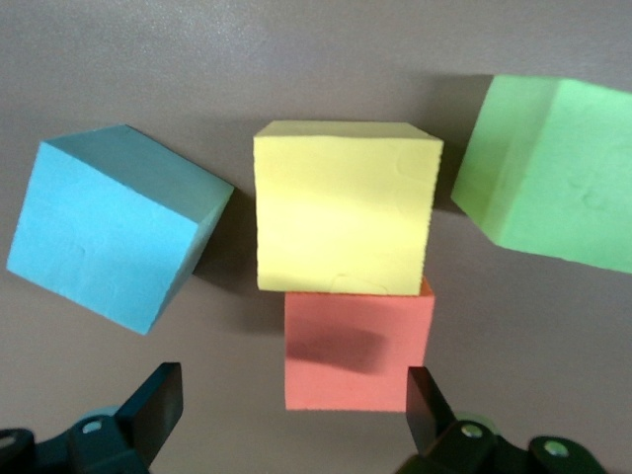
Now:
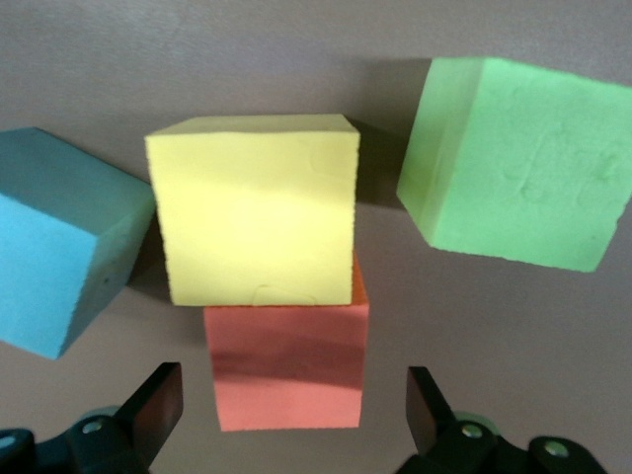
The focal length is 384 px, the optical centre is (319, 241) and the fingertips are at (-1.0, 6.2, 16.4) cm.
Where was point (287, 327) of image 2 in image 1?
[359, 313]
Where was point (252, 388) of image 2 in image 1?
[319, 370]
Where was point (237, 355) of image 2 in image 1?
[310, 337]
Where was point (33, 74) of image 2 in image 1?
[130, 77]
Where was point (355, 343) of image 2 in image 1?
[418, 331]
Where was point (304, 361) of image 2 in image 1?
[370, 347]
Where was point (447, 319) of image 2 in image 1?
[489, 317]
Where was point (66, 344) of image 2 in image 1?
[154, 321]
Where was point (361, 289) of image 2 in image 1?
[426, 283]
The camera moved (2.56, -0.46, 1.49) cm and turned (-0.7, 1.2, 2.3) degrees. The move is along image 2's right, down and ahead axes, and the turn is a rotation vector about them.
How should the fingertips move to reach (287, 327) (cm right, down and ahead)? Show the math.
In image 1: (359, 313)
Lens distortion: small
Corrected for the turn = (359, 313) rotated by (0.7, -1.2, -2.3) degrees = (354, 307)
Shift in x = 354 - 287 = 67 px
Pixels from centre = 354 - 319 = 35 px
Depth = (focal length * move right - pixels from centre * move ahead) / shift = (384 * 2.56 - 35 * 1.49) / 67 = (983.04 - 52.15) / 67 = 930.89 / 67 = 13.9 cm
Right of the camera = (x - centre x) * depth / focal length = (287 - 319) * 13.9 / 384 = -1.2 cm
Down from the camera = (y - centre y) * depth / focal length = (327 - 241) * 13.9 / 384 = 3.1 cm
From the fingertips = (right, down, depth) - fingertips = (-1.2, 3.1, 13.9) - (-1.0, 6.2, 16.4) = (-0.2, -3.1, -2.5) cm
Is that point where the fingertips would close? no
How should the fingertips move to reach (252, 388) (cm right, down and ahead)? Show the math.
In image 1: (319, 370)
Lens distortion: small
Corrected for the turn = (319, 370) rotated by (0.7, -1.2, -2.3) degrees = (316, 365)
Shift in x = 316 - 252 = 64 px
Pixels from centre = 316 - 319 = -3 px
Depth = (focal length * move right - pixels from centre * move ahead) / shift = (384 * 2.56 - (-3) * 1.49) / 64 = (983.04 - (-4.47)) / 64 = 987.51 / 64 = 15.4 cm
Right of the camera = (x - centre x) * depth / focal length = (252 - 319) * 15.4 / 384 = -2.7 cm
Down from the camera = (y - centre y) * depth / focal length = (388 - 241) * 15.4 / 384 = 5.9 cm
From the fingertips = (right, down, depth) - fingertips = (-2.7, 5.9, 15.4) - (-1.0, 6.2, 16.4) = (-1.7, -0.3, -1.0) cm
Is that point where the fingertips would close? yes
